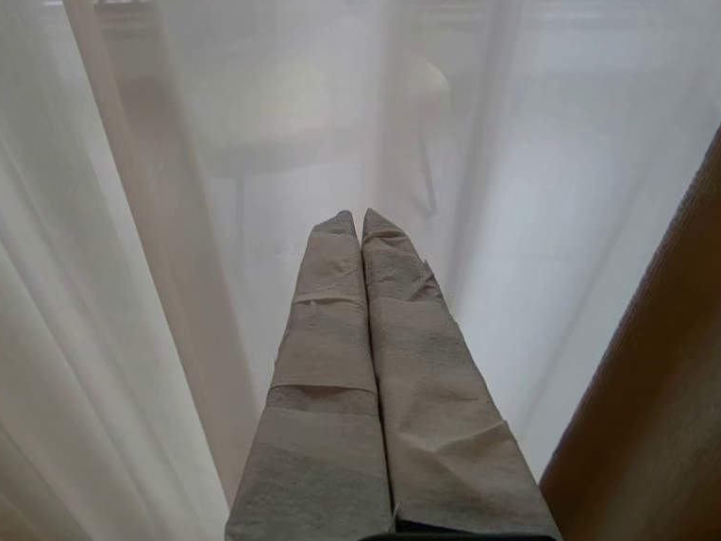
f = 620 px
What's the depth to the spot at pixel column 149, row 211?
Around 19.2 in.
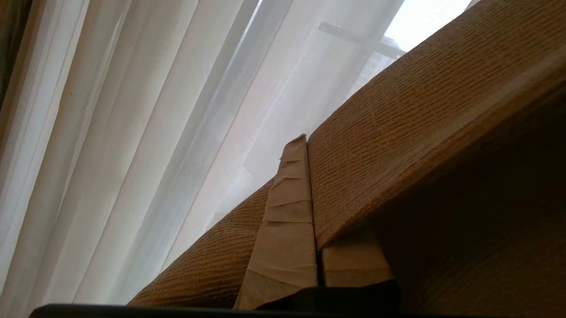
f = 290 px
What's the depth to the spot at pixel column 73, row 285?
Around 29.1 in.
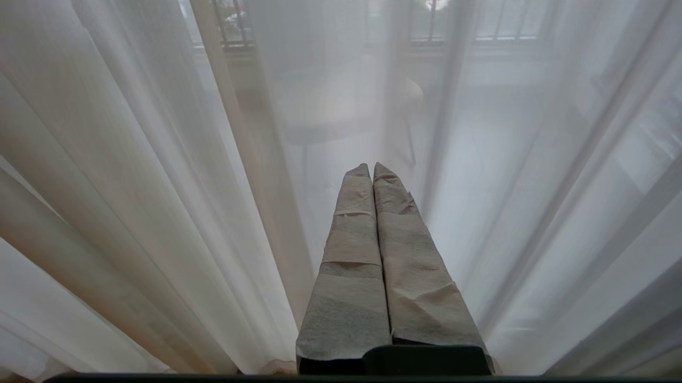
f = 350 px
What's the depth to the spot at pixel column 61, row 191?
Around 16.9 in.
